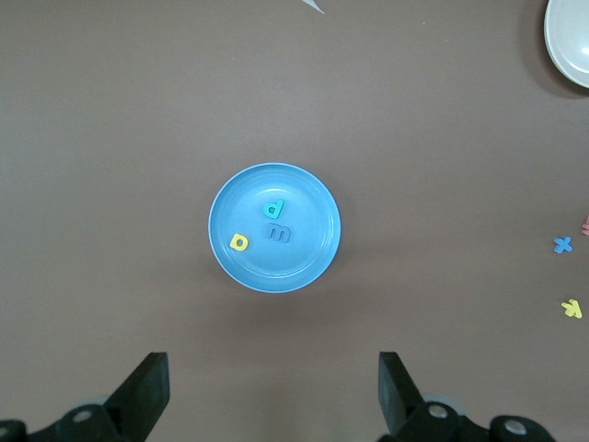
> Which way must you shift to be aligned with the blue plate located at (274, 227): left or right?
left
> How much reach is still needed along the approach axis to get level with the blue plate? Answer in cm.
39.2
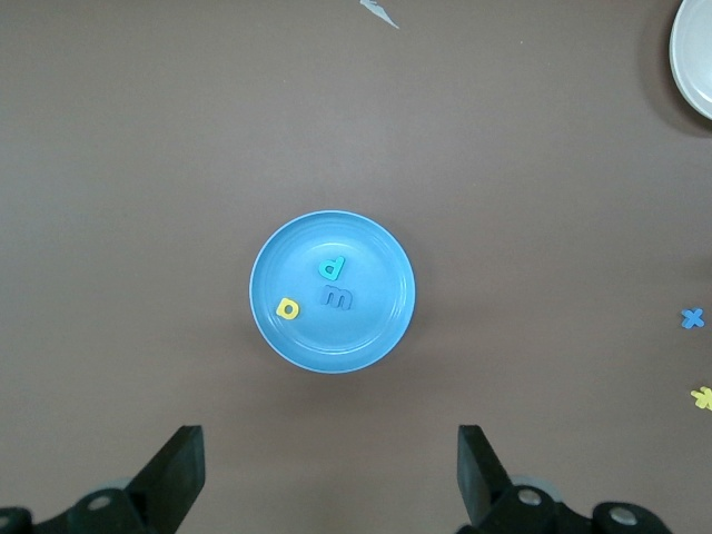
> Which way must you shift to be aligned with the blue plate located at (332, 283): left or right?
left
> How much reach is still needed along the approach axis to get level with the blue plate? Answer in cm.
37.2
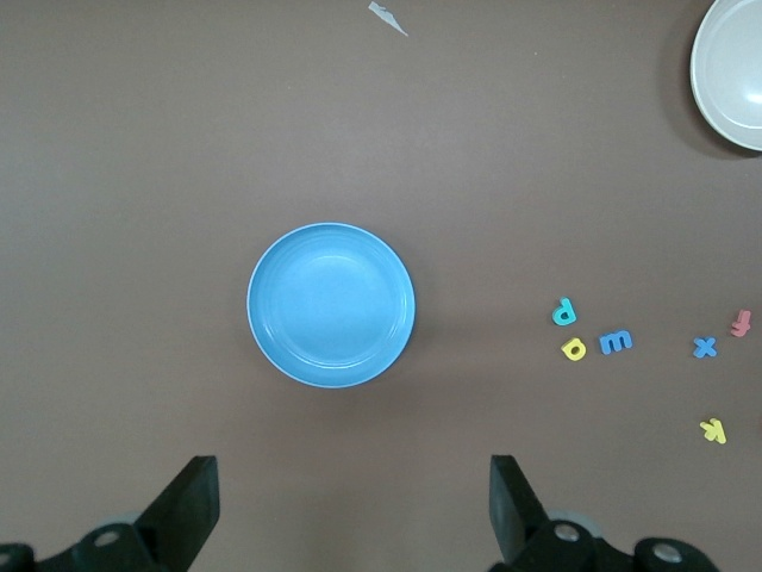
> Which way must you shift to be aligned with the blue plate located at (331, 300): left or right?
left
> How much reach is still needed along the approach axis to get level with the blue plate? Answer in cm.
39.9
